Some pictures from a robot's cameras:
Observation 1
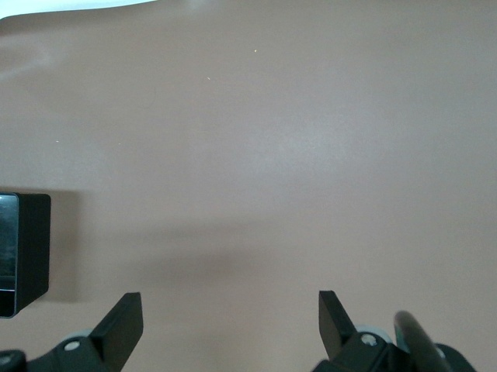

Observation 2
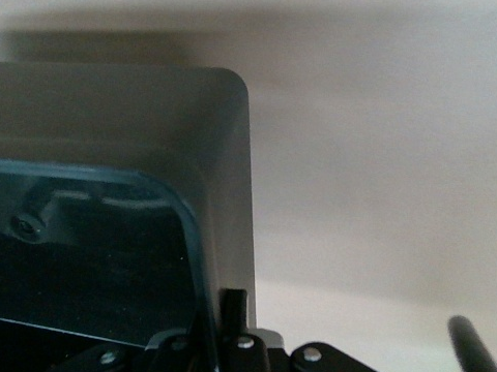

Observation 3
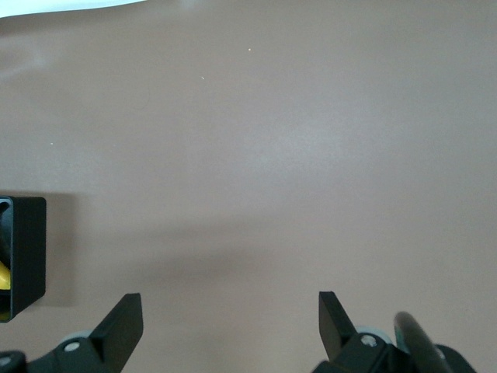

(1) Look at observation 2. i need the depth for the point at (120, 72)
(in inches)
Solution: 6.9 in
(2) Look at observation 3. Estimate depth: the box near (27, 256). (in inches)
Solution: 23.5 in
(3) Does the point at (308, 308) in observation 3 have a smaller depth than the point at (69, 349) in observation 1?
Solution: no
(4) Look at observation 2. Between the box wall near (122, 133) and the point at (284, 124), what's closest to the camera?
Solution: the box wall near (122, 133)
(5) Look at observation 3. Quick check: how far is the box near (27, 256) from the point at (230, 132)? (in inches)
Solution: 18.9 in
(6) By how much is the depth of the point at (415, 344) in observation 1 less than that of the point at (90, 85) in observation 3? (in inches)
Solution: 20.8 in
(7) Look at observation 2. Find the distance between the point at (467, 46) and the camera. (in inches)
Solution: 9.6 in
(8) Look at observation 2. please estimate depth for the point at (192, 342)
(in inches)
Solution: 4.8 in
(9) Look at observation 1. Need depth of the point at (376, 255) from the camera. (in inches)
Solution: 25.2 in
